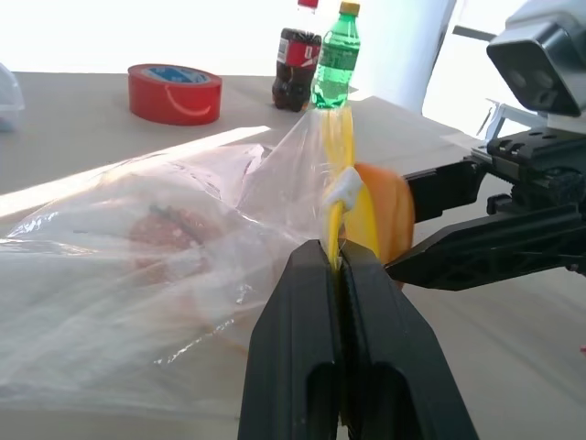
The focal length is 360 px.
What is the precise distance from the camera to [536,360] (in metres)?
0.200

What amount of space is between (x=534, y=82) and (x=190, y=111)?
369 millimetres

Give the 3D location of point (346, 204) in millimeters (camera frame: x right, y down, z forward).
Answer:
(14, -5, 96)

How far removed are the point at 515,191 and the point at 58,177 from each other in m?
0.308

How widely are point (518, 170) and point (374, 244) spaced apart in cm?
7.6

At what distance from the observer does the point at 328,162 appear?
0.404ft

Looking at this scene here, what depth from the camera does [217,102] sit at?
1.521ft

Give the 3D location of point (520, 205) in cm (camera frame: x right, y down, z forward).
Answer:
(9.9, -0.8, 15.5)

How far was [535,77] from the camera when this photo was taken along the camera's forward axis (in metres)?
0.142

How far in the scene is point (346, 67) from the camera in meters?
0.565

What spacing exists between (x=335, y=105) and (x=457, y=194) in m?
0.442

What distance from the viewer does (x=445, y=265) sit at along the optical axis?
133 mm

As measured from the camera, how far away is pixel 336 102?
23.56 inches

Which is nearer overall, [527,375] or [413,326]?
[413,326]

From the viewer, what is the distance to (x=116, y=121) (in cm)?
40.7

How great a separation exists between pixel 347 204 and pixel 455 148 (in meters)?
0.519

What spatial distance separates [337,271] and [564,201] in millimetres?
114

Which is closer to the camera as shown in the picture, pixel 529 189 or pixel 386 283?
pixel 386 283

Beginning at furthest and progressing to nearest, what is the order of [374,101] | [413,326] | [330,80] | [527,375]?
[374,101] → [330,80] → [527,375] → [413,326]

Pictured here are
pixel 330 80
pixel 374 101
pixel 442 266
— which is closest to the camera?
pixel 442 266

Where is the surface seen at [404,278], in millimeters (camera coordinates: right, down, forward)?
(44, 22, 143)

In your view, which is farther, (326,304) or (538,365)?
(538,365)

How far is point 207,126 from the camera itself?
443 mm
